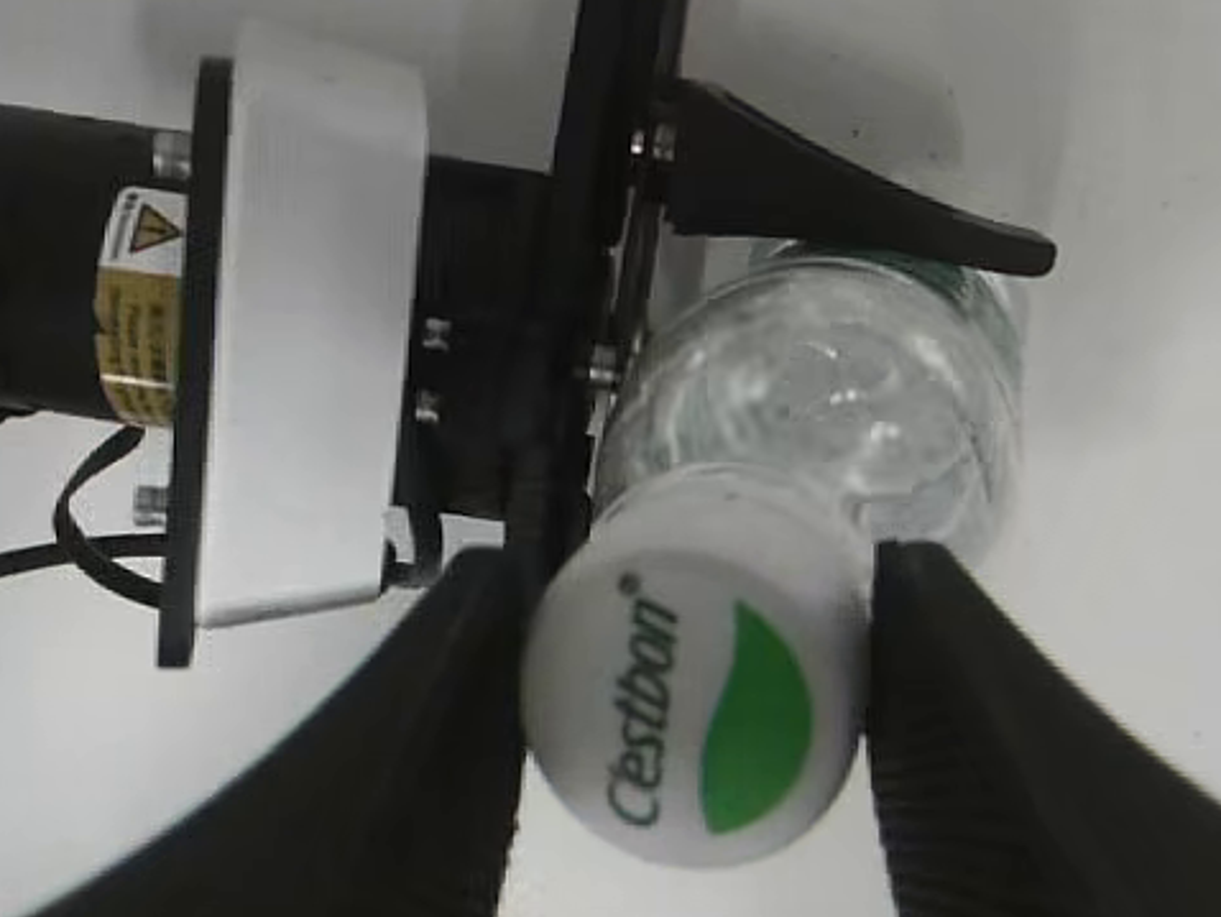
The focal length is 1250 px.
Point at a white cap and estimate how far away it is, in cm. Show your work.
Pixel: (693, 696)
Edge pixels: (686, 864), (704, 469)
Apparent size = √((704 - 686)² + (864 - 469)²) = 395 px
Actual size ≈ 3.9 cm
Distance from the camera = focal length · actual size / apparent size = 1250 · 3.9 / 395 = 12.3 cm
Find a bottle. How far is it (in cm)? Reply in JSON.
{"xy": [823, 409], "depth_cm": 18.2}
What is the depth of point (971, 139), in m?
0.292
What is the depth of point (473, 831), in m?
0.098
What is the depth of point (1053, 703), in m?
0.088
